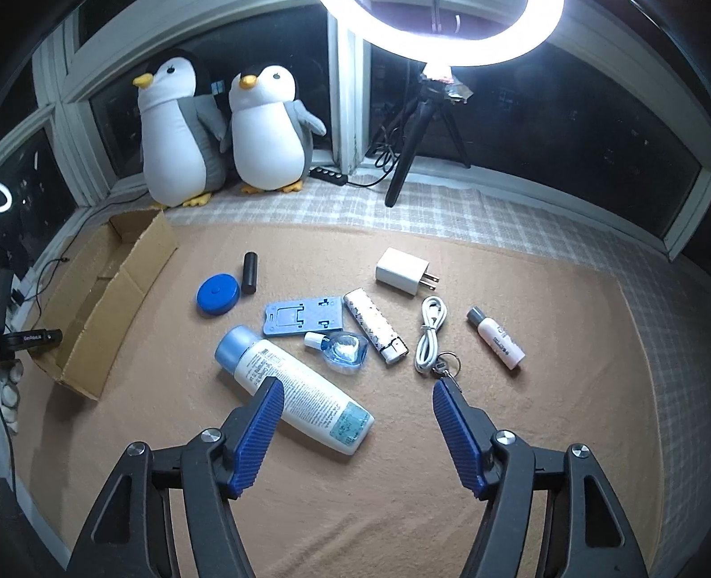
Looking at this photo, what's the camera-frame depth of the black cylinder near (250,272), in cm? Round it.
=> It's roughly 29 cm from the lens.
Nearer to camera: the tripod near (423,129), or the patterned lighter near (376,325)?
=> The patterned lighter is closer.
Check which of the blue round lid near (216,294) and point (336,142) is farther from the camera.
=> Point (336,142) is the more distant one.
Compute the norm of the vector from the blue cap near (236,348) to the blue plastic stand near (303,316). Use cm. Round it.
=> Approximately 7 cm.
